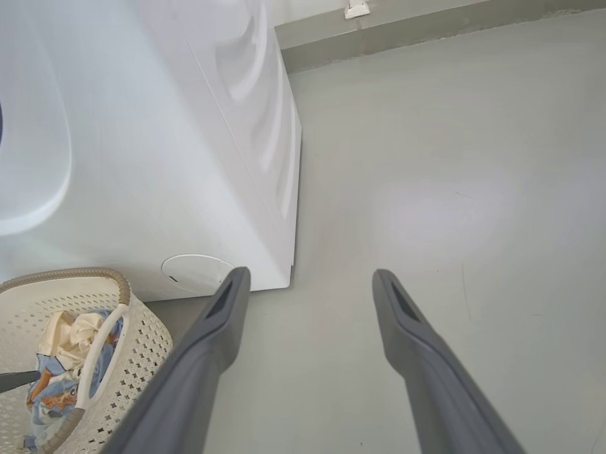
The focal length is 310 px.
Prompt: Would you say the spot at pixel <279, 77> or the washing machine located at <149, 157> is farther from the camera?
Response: That's the spot at pixel <279, 77>.

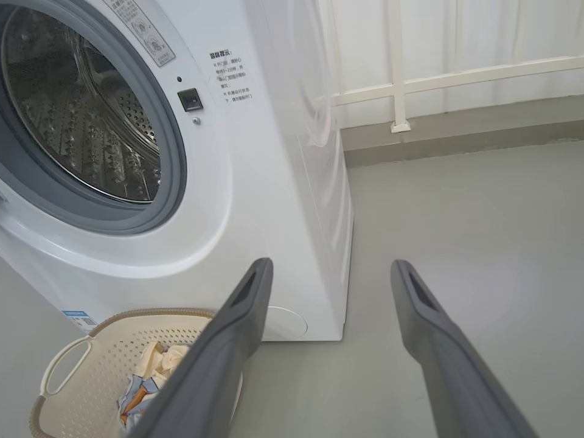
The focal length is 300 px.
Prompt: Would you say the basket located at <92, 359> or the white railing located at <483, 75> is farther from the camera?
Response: That's the white railing.

